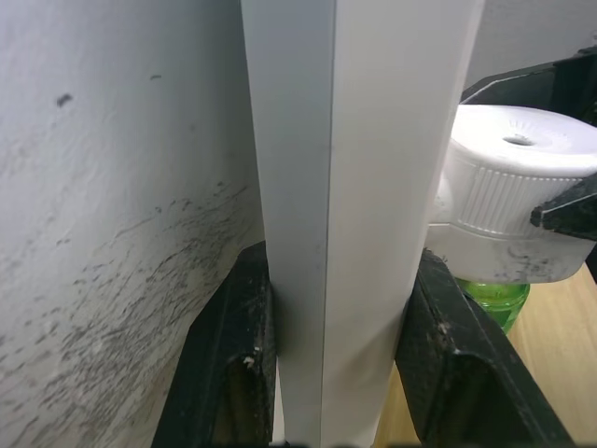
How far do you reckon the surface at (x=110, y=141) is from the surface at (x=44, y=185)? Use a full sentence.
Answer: The surface at (x=110, y=141) and the surface at (x=44, y=185) sit about 0.5 inches from each other.
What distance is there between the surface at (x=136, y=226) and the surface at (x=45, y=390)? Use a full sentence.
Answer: In the real scene, the surface at (x=136, y=226) and the surface at (x=45, y=390) are separated by 1.4 inches, point to point.
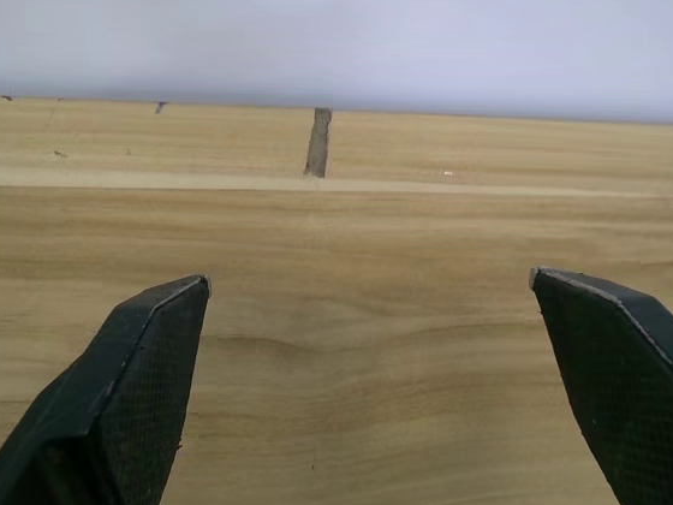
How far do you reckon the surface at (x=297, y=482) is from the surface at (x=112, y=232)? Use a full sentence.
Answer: The surface at (x=297, y=482) and the surface at (x=112, y=232) sit about 4.1 inches from each other.
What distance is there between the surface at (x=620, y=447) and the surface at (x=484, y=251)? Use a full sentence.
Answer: In the real scene, the surface at (x=620, y=447) and the surface at (x=484, y=251) are separated by 4.2 inches, point to point.
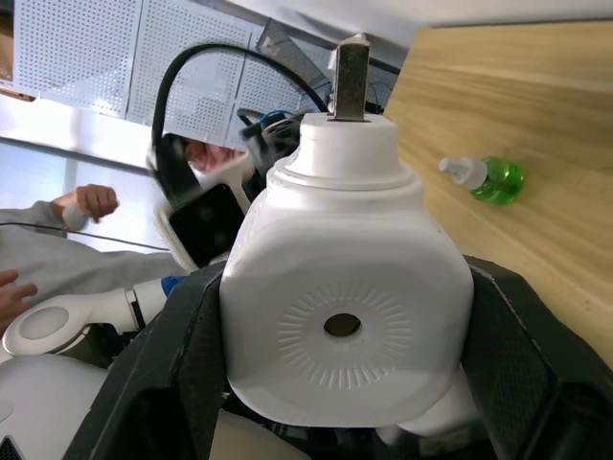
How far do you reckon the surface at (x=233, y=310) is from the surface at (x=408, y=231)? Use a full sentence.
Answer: The surface at (x=233, y=310) and the surface at (x=408, y=231) sit about 1.6 inches from each other.
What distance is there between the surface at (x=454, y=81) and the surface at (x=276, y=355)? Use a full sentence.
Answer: In the real scene, the surface at (x=454, y=81) and the surface at (x=276, y=355) are separated by 19.5 inches, point to point.
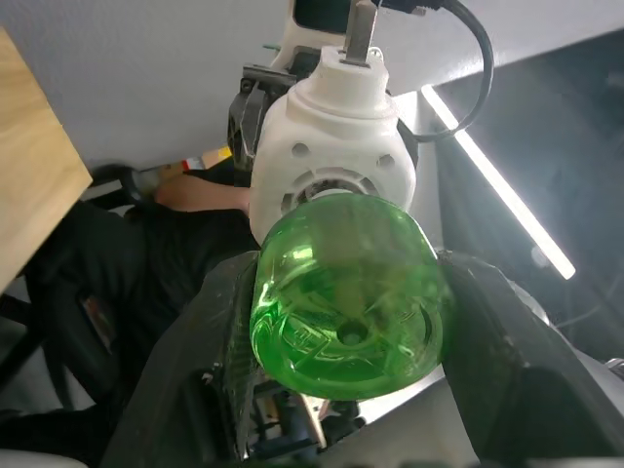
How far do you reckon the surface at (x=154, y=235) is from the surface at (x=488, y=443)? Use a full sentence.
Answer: The surface at (x=154, y=235) and the surface at (x=488, y=443) sit about 36.5 inches from each other.
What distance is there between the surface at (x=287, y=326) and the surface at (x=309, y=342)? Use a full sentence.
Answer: In the real scene, the surface at (x=287, y=326) and the surface at (x=309, y=342) are separated by 0.3 inches, point to point.
